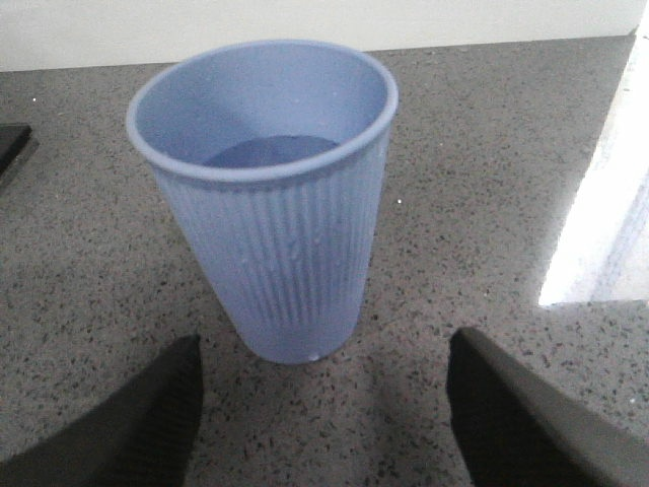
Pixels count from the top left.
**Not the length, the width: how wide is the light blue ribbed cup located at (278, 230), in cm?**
Roughly 7cm.

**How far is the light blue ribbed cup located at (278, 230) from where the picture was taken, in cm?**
Around 14cm.

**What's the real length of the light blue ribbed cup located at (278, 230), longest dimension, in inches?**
About 4in, I think.

